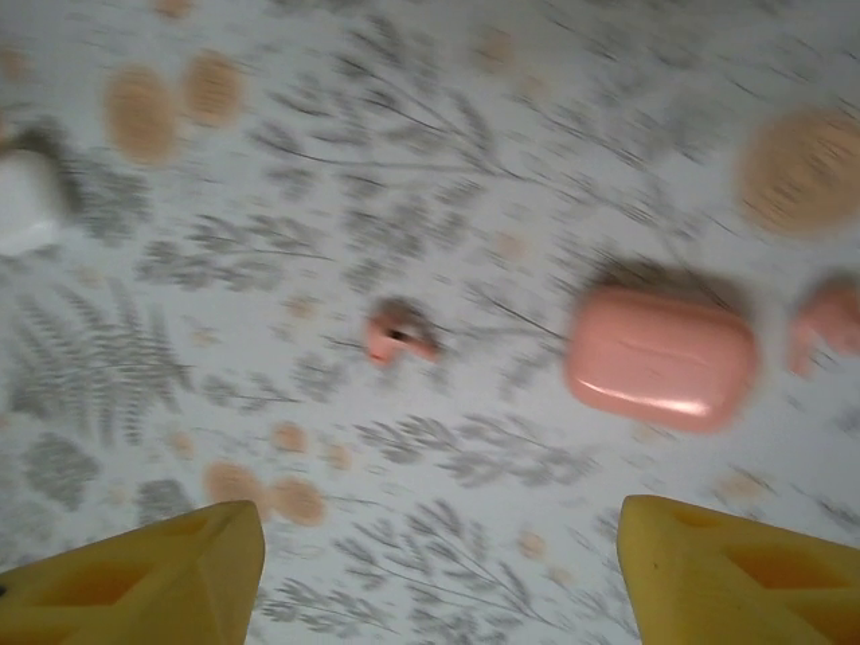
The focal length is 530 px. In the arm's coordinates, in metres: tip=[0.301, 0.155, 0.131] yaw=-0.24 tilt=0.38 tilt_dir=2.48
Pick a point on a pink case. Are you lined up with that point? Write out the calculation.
Pink case: pixel (655, 359)
Where the gripper would land: (541, 329)
Offset right in the image ≈ 0.040 m
Offset up in the image ≈ -0.001 m
Image right, in the arm's axes = (cos(yaw), sin(yaw)) = (cos(-0.24), sin(-0.24)) = (0.971, -0.238)
Image up, in the arm's axes = (-sin(yaw), cos(yaw)) = (0.238, 0.971)
Move = offset right * image right + offset up * image up = 0.040 * (0.971, -0.238) + (-0.001) * (0.238, 0.971) = (0.039, -0.010) m
Target = tip + move = (0.301, 0.155) + (0.039, -0.010) = (0.340, 0.145) m
Length of the move = sqrt(0.039^2 + (-0.010)^2) = 0.040 m
Lined up (within 0.02 m)? 0.040 >= 0.02, so no
